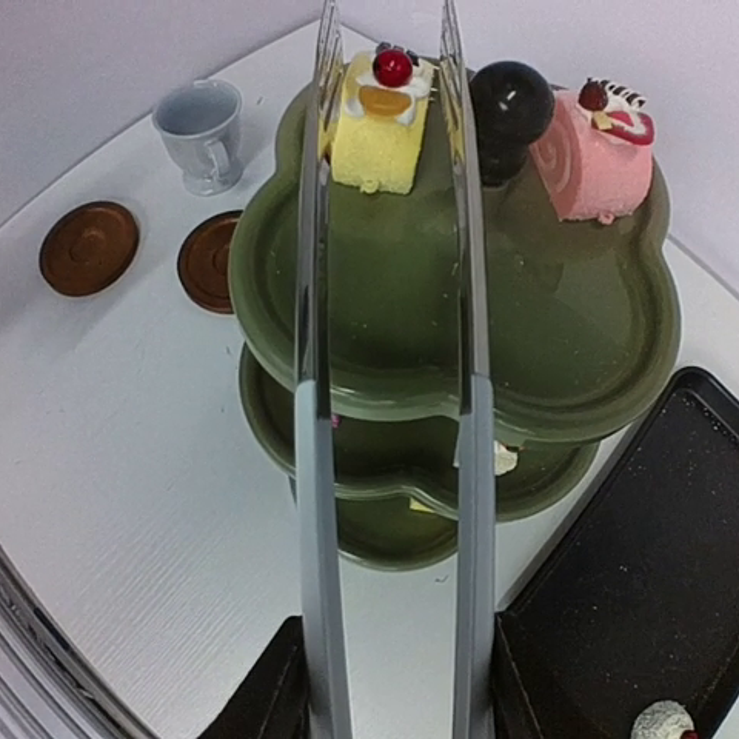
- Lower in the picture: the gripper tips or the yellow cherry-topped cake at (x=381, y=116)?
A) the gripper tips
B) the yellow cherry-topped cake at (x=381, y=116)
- A
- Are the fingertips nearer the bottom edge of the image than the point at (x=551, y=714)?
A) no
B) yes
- A
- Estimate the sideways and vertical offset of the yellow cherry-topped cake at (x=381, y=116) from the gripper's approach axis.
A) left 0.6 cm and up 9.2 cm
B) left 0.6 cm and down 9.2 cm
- A
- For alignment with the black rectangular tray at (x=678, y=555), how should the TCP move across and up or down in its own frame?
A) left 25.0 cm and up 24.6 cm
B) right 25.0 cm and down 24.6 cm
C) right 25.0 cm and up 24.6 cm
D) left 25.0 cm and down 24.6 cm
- B
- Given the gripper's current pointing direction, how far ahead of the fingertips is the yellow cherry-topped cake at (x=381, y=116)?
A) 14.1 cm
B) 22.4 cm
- A
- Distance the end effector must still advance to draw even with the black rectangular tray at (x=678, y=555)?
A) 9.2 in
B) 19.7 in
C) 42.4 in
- A
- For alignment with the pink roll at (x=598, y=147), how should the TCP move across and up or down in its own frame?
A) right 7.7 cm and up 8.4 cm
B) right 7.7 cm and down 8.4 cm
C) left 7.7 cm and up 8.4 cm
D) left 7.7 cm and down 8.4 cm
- A
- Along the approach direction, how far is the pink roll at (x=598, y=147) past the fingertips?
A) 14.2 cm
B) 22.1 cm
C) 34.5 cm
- A
